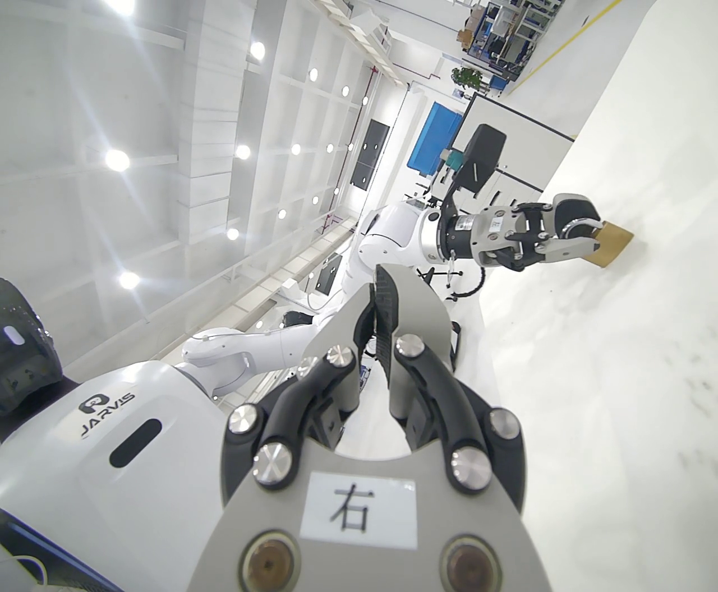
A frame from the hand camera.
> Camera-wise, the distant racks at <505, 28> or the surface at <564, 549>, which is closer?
The surface at <564, 549>.
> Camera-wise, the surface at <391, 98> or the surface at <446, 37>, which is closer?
The surface at <446, 37>.
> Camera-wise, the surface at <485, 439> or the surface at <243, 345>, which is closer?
The surface at <485, 439>.
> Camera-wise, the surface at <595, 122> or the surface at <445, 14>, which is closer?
The surface at <595, 122>.
